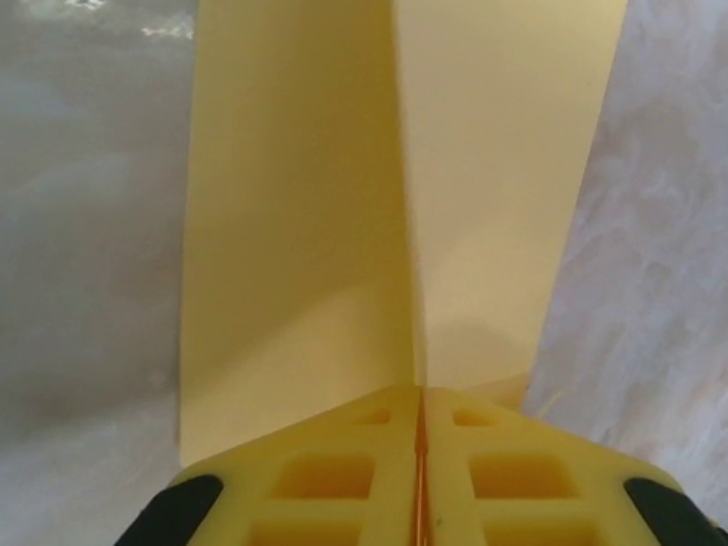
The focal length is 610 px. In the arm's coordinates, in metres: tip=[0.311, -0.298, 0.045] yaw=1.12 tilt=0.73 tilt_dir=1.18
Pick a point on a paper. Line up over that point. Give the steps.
Paper: pixel (347, 273)
Going straight down, the gripper lands at: (321, 331)
Gap right in the picture ≈ 0.006 m
Gap up in the picture ≈ 0.010 m
Picture right, in the arm's axes = (cos(yaw), sin(yaw)) = (cos(1.12), sin(1.12)) = (0.436, 0.900)
Picture up, in the arm's axes = (-sin(yaw), cos(yaw)) = (-0.900, 0.436)
Move = gap right * picture right + gap up * picture up = 0.006 * (0.436, 0.900) + 0.010 * (-0.900, 0.436) = (-0.006, 0.010) m
Target = tip + move = (0.311, -0.298) + (-0.006, 0.010) = (0.305, -0.288) m
Length of the move = sqrt((-0.006)^2 + 0.010^2) = 0.012 m
Lined up to begin with (within 0.02 m)? 0.012 < 0.02, so yes
